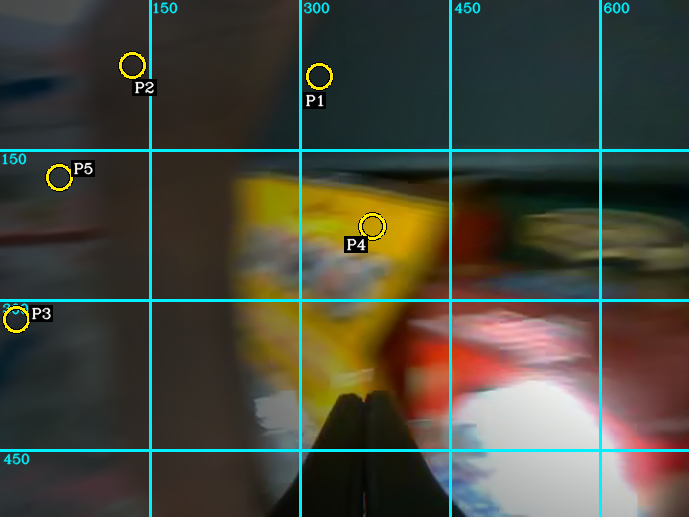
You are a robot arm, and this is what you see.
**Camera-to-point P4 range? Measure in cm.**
That's 15.6 centimetres.

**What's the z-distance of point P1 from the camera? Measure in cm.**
Close to 20.3 centimetres.

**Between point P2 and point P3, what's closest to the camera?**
Closer: point P2

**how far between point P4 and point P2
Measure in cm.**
Somewhere around 55.3 centimetres.

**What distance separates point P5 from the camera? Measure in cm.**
It's 100.6 centimetres away.

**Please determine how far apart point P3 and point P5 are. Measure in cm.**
It comes to 31.4 centimetres.

